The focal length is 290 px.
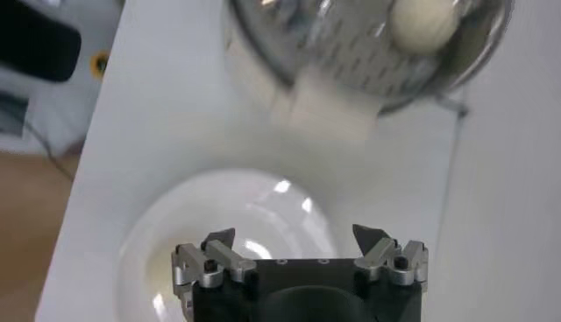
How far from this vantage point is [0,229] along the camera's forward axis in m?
0.924

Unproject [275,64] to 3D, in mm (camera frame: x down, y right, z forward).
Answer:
(-98, -7, 278)

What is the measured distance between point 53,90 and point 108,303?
72.9 centimetres

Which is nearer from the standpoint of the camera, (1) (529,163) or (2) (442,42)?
(2) (442,42)

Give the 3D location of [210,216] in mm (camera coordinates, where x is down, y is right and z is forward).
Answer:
(72, -103, 412)

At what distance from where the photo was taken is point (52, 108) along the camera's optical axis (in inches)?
32.36

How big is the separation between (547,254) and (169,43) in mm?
586

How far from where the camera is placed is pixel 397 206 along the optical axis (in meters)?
0.508

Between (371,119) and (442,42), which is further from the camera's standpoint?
(442,42)

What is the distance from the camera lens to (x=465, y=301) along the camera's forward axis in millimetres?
462

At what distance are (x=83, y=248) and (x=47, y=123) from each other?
0.658 m

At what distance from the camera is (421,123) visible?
52.5cm

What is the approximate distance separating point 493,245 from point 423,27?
0.347 m

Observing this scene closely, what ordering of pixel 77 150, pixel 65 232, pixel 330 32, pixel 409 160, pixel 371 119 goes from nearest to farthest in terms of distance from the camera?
pixel 371 119
pixel 330 32
pixel 65 232
pixel 409 160
pixel 77 150

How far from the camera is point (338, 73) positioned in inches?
12.43

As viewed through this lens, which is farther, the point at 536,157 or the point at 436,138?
the point at 436,138

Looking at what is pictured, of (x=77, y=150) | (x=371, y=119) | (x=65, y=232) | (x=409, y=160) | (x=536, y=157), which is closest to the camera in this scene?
(x=371, y=119)

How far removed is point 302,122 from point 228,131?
0.653ft

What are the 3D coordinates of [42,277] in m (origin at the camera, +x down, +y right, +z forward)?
(0.397, -0.855, 1.017)

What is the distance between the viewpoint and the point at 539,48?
45.2 centimetres

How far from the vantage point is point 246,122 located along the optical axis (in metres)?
0.438

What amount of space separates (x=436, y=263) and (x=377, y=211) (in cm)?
16.1

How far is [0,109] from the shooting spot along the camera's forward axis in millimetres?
784
